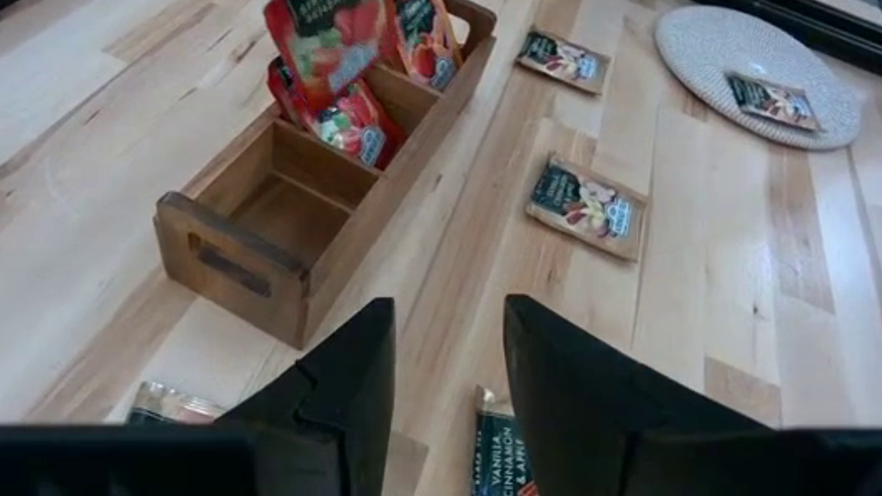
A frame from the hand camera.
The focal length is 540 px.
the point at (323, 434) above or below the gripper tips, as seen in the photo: below
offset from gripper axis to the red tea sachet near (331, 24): 4.3 cm left, 5.9 cm up
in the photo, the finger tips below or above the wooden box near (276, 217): below
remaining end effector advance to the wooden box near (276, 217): 18.3 cm
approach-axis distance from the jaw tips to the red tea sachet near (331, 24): 16.1 cm
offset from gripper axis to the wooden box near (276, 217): 8.1 cm left, 3.9 cm down
